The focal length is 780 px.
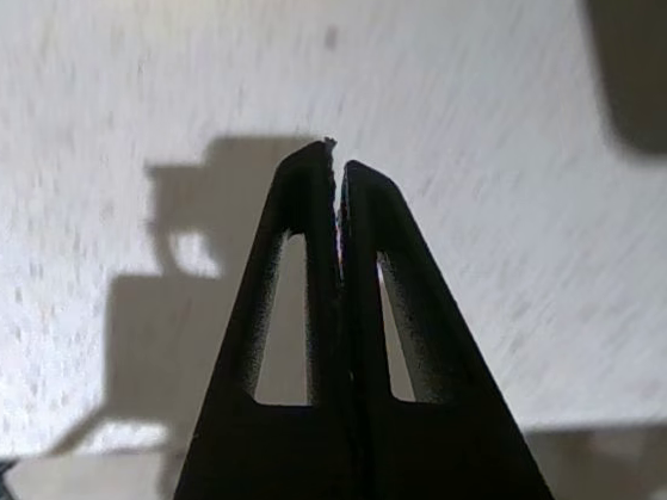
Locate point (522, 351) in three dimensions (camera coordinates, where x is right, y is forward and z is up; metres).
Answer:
(0.073, 0.315, -0.039)

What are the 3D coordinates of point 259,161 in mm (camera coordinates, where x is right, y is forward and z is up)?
(-32, 329, 38)

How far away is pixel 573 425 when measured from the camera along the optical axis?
0.31 m

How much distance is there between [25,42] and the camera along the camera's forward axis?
330 millimetres

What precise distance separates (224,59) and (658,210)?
195 mm

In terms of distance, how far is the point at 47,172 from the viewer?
0.31 meters

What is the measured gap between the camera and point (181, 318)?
0.30m

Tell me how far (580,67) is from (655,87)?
0.03m

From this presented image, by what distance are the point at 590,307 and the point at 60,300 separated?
211 millimetres

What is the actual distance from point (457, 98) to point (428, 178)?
4.0cm

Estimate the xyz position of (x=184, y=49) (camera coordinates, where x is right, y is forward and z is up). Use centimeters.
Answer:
(-6.7, 34.0, 9.0)

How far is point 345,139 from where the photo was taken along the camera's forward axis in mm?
337

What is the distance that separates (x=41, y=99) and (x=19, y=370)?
117mm

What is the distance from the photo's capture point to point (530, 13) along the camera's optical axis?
1.182 ft

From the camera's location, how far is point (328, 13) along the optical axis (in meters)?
0.35

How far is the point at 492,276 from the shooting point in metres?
0.32

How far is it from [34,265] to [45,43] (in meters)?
0.10

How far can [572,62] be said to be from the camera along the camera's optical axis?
1.164ft

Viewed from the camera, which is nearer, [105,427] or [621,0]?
[105,427]
